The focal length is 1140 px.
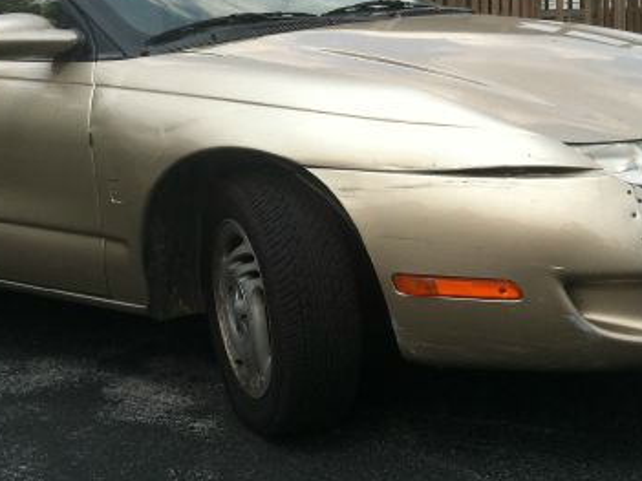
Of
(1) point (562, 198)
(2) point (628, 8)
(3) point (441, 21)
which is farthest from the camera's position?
(2) point (628, 8)

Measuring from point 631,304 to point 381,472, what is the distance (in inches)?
29.5

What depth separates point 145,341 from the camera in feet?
13.3

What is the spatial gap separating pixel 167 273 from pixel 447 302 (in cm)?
98

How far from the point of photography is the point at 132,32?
3.37 m

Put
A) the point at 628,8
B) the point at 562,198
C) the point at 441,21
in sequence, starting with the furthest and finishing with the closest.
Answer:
1. the point at 628,8
2. the point at 441,21
3. the point at 562,198

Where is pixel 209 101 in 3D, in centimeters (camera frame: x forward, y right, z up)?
(304, -30, 37)

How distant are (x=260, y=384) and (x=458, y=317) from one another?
64cm

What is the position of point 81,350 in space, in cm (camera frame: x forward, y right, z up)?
(401, -84, -38)

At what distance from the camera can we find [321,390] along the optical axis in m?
2.90

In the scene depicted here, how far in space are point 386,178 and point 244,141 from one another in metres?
0.44

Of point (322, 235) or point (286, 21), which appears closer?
point (322, 235)

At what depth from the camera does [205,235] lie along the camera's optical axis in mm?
3191

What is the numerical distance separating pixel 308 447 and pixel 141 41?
4.17 ft

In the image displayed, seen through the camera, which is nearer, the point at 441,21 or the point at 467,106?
the point at 467,106

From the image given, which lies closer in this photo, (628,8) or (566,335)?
(566,335)

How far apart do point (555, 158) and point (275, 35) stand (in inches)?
44.5

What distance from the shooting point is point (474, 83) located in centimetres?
283

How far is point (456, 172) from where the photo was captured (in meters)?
2.60

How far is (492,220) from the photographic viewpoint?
8.41ft

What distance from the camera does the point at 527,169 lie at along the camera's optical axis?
256cm

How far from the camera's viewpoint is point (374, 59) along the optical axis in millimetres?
3028

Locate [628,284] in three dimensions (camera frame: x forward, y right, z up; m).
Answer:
(2.55, 0.68, -0.10)
